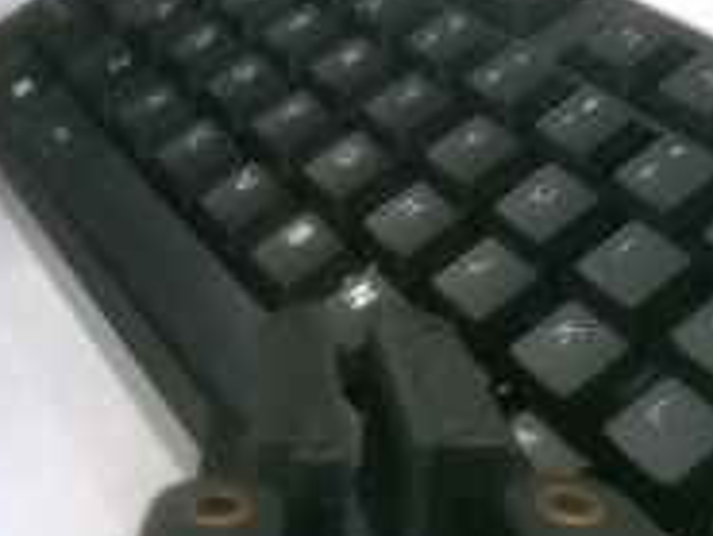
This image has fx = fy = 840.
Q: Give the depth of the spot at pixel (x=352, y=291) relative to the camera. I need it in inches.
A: 5.8 in
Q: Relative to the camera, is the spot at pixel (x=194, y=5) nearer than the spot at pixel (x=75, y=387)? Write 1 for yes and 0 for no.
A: 0
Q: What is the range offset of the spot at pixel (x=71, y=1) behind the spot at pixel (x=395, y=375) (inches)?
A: 5.3 in
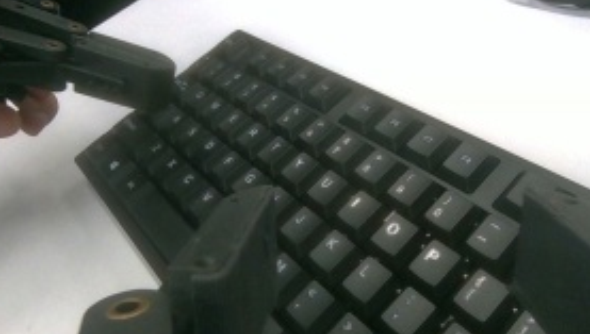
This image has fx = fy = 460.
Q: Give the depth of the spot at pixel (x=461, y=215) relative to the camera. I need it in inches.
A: 6.1 in
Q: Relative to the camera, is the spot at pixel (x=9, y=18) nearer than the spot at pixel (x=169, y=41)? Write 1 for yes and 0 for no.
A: 1
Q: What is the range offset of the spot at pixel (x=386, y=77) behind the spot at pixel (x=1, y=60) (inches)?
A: 2.0 in
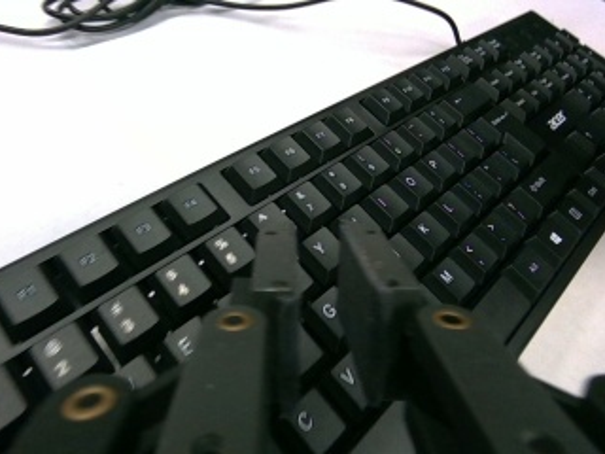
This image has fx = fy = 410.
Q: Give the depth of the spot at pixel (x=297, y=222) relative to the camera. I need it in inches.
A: 5.9 in
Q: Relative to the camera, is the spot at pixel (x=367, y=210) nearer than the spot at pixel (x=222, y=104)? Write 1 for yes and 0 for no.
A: 1
